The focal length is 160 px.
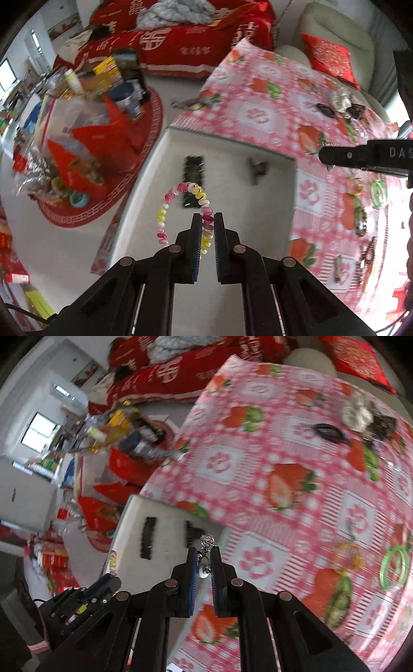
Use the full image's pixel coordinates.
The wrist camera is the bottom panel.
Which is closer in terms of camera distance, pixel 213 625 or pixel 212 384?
pixel 213 625

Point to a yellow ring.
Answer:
[348,558]

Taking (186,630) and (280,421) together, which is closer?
(186,630)

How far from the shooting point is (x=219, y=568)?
0.301 ft

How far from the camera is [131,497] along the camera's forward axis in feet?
0.98

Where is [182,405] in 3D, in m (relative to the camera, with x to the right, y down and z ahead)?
(-0.177, -0.960, 1.181)

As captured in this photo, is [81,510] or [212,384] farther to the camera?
[81,510]

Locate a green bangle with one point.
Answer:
(395, 566)

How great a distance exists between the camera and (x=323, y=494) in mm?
183

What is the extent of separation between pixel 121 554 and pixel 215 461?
0.27 meters

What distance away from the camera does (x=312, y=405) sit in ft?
0.71

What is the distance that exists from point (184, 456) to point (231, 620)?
31.0 cm

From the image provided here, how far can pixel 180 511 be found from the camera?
0.25 metres

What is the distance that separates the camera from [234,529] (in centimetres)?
23.0

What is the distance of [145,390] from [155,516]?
1527mm

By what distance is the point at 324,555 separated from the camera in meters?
0.16

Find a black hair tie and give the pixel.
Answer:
[331, 432]

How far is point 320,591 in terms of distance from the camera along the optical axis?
152 mm

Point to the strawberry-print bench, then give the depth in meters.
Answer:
(284, 452), 0.225 meters

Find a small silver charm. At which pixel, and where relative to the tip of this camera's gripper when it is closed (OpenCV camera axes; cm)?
(207, 543), offset (0.3, -1.1, 0.3)

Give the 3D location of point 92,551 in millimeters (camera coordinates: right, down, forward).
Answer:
(-1070, 378, 1255)

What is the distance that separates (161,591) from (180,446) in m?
0.32
